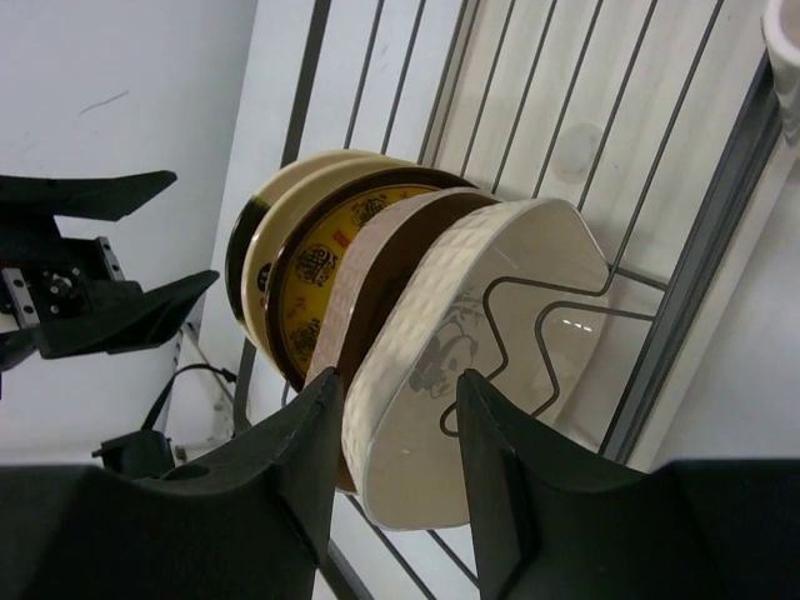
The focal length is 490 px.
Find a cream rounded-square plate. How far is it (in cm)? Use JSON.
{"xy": [459, 263], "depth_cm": 15.9}
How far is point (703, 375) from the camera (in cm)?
25.2
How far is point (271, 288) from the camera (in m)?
0.247
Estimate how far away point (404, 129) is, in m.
0.444
